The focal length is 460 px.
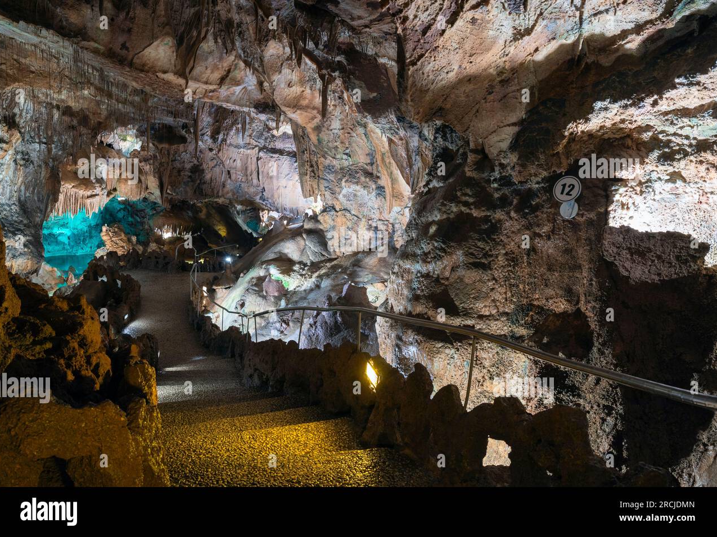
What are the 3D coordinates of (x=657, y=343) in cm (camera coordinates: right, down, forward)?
(342, 86, 531)

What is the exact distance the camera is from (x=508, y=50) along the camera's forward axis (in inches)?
241

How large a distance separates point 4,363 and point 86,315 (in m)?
1.00

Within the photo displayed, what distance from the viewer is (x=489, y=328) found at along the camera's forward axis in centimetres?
621

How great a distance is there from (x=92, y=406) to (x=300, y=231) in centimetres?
1629

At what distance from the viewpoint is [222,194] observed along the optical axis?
2277cm

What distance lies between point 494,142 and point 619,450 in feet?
13.6

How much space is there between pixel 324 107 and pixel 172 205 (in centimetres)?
1932

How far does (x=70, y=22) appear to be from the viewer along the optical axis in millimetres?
9488

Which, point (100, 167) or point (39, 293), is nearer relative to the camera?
point (39, 293)

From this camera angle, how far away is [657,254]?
5690 mm

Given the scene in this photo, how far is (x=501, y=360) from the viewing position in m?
6.03

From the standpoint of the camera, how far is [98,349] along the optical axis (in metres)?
3.01

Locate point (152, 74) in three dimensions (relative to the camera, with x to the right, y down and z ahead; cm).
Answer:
(-483, -456, 1087)

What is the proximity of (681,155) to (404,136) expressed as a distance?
568 centimetres

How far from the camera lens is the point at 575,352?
5779mm

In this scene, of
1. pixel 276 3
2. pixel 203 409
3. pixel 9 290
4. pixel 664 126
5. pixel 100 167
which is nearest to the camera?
pixel 9 290

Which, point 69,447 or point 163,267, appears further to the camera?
point 163,267

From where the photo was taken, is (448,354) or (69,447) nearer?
(69,447)

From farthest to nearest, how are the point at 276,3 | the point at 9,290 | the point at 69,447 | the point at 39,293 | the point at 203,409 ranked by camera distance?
1. the point at 276,3
2. the point at 203,409
3. the point at 39,293
4. the point at 9,290
5. the point at 69,447

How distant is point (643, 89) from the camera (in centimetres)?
543

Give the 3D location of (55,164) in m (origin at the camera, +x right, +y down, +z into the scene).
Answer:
(-10.42, -3.57, 15.91)

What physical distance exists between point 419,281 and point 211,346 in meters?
6.14
